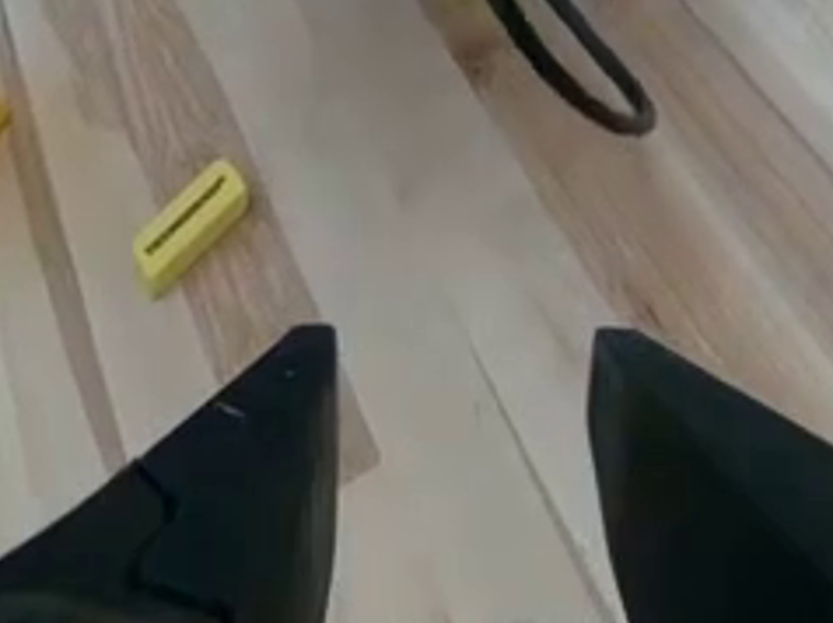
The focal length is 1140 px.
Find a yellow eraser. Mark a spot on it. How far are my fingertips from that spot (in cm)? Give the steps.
Where the fingertips would meet: pixel (466, 374), depth ≈ 10.9 cm
Yellow eraser: pixel (204, 208), depth ≈ 43.7 cm
Forward = object depth − fingertip depth = 43.7 − 10.9 = 32.8 cm
Right of the fingertips ≈ -6.9 cm
Down from the fingertips ≈ -0.8 cm
Total distance = √(forward² + right² + down²) = √(32.8² + (-6.9)² + (-0.8)²) = 33.5 cm
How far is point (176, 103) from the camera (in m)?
0.487
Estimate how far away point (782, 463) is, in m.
0.076
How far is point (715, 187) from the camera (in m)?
0.352
